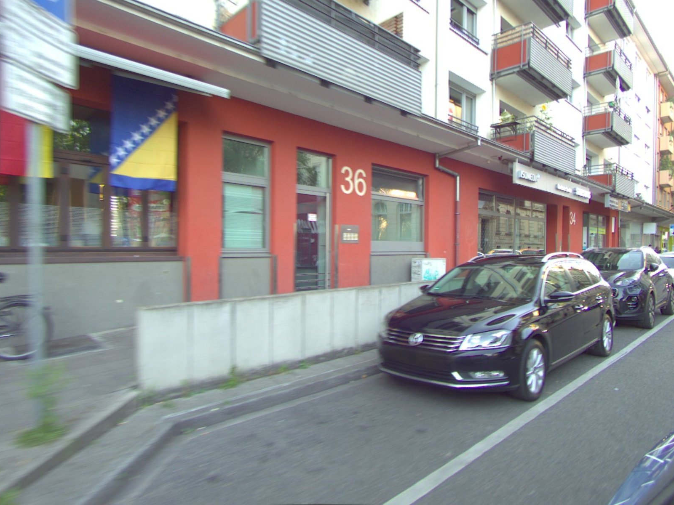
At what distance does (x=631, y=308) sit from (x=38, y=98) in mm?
9709

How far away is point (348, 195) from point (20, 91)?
7.03 metres

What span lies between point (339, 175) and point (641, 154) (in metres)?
31.3

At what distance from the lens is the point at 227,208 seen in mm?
7259

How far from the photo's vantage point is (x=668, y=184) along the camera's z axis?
3816 cm

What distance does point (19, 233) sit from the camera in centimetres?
530

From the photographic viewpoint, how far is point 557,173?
1495 cm

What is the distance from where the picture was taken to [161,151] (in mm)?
6027

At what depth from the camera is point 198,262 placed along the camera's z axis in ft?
22.0

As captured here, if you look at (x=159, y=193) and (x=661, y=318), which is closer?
(x=159, y=193)

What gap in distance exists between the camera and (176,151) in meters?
6.96

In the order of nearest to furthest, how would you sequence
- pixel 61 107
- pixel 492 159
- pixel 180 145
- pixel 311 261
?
pixel 61 107 < pixel 180 145 < pixel 311 261 < pixel 492 159

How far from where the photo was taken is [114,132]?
220 inches

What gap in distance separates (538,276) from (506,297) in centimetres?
53

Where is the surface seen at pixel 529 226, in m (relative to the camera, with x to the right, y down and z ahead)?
(25.89, -3.42, 57.34)

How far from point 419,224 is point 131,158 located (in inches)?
308

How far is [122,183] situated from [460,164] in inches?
379

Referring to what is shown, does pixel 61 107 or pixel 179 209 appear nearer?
pixel 61 107

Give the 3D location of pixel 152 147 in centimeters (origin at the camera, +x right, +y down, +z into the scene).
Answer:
(-270, -147, 599)

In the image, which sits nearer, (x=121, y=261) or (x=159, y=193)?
(x=121, y=261)

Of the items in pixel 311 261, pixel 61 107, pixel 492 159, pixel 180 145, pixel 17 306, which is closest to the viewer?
pixel 61 107

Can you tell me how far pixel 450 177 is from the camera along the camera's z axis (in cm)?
1216

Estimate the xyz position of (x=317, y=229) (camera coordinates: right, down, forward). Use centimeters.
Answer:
(-45, -49, 942)
